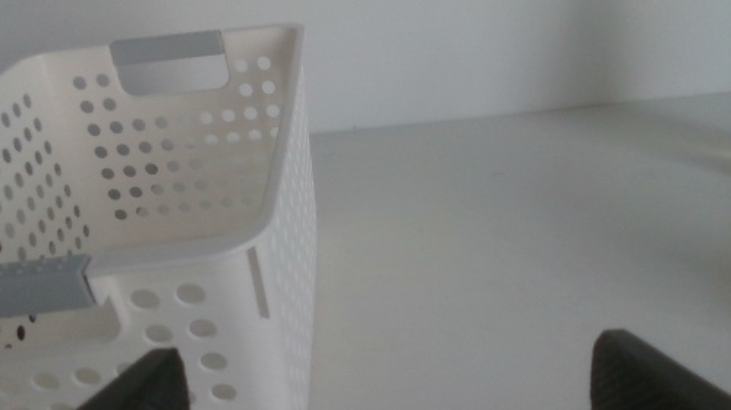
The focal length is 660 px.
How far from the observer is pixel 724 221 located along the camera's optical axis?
0.434 meters

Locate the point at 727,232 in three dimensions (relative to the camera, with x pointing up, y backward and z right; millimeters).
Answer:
(-17, -424, 232)

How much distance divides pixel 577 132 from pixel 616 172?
0.270 feet

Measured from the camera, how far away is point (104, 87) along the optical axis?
0.448m

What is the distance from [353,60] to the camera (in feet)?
2.015

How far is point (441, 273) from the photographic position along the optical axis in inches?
16.65

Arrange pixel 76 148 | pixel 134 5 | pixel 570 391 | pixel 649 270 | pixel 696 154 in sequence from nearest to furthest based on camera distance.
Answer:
pixel 570 391
pixel 649 270
pixel 76 148
pixel 696 154
pixel 134 5

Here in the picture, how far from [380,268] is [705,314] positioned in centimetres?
19.1

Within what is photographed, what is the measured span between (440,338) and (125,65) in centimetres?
27.2

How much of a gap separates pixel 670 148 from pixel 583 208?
0.405 feet

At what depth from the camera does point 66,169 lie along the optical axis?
449 mm

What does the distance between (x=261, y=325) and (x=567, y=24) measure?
1.557 feet

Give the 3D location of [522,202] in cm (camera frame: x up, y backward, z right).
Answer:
(0.2, -48.8, 11.6)

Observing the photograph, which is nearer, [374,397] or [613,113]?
[374,397]

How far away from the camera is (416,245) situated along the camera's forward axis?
453 mm

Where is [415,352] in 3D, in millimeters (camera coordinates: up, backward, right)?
(-80, -360, 27)

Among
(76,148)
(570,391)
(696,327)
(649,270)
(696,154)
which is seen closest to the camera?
(570,391)

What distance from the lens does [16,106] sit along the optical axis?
39.9 centimetres

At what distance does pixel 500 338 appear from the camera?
14.22 inches

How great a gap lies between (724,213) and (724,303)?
10.6cm

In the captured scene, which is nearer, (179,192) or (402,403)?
(402,403)

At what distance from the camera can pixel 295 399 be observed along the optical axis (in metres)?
0.284

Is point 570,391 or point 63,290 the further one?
point 570,391
